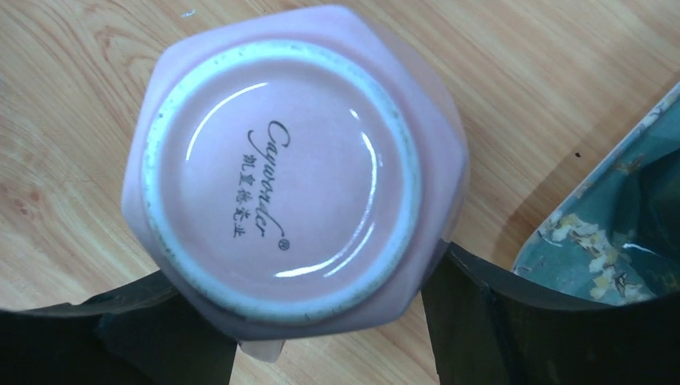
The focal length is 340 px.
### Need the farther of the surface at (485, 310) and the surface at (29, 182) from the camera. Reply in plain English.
Looks like the surface at (29, 182).

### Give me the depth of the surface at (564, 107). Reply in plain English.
About 15.2 cm from the camera.

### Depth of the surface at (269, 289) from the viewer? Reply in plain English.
Roughly 6.1 cm from the viewpoint.

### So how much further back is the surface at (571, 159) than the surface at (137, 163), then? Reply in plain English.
The gap is 9.3 cm.

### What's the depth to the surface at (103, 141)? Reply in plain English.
Approximately 17.7 cm.

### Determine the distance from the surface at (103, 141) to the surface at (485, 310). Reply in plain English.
Looks like 19.1 cm.

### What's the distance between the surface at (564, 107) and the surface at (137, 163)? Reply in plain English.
16.8 cm or so.

